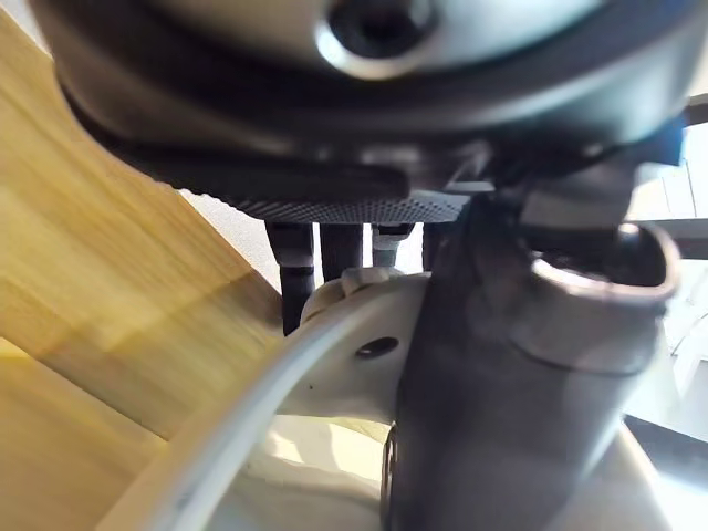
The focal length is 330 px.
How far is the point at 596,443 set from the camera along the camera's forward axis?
5.8 centimetres

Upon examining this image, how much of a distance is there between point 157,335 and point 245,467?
0.08 m

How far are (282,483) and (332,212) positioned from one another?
83 millimetres

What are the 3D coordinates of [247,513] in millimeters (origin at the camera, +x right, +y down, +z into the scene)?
(-34, 66, 94)

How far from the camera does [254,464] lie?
0.10m

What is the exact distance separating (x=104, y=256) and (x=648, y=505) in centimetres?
18.3

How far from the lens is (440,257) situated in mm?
65

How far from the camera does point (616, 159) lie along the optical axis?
5.0cm

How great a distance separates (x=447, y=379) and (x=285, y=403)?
0.154 feet

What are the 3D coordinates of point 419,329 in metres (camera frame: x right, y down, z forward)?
(0.011, 0.010, 0.072)

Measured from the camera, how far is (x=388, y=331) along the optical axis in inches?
3.21

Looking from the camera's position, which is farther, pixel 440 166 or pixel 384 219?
pixel 384 219

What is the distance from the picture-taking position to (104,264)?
131 millimetres

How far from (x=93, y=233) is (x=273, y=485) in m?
0.11

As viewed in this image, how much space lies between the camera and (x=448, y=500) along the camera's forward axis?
0.07 meters

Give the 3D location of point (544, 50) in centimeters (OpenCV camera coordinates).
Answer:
(2.1, -2.8, 4.0)

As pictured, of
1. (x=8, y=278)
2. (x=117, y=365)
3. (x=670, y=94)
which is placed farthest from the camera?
(x=117, y=365)

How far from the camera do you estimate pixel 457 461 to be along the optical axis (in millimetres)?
65

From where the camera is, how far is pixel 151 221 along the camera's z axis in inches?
5.32

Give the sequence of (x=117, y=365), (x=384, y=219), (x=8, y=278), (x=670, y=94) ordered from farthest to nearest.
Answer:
(x=117, y=365)
(x=8, y=278)
(x=384, y=219)
(x=670, y=94)

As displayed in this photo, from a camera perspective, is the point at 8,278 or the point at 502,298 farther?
the point at 8,278

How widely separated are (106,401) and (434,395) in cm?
14.8

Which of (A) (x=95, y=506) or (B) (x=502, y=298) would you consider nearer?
(B) (x=502, y=298)
